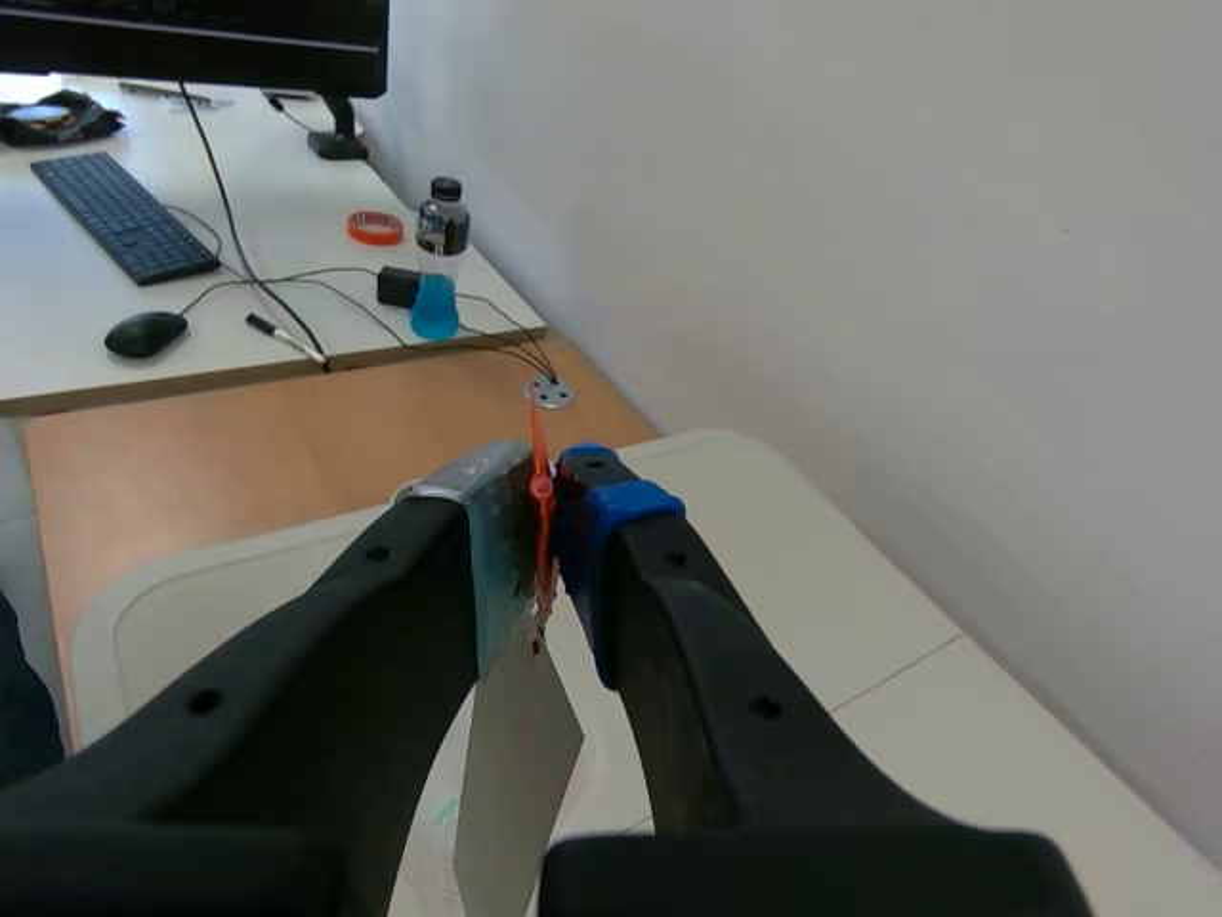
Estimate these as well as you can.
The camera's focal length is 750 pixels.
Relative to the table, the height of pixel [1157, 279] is 25.0 centimetres.
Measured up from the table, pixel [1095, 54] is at 36.1 centimetres.
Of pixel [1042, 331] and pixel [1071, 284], pixel [1042, 331] is lower.
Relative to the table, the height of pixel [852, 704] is 0.0 centimetres.
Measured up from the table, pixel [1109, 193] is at 28.6 centimetres.
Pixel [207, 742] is 32.7 centimetres above the table.
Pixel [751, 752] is 33.5 centimetres above the table.
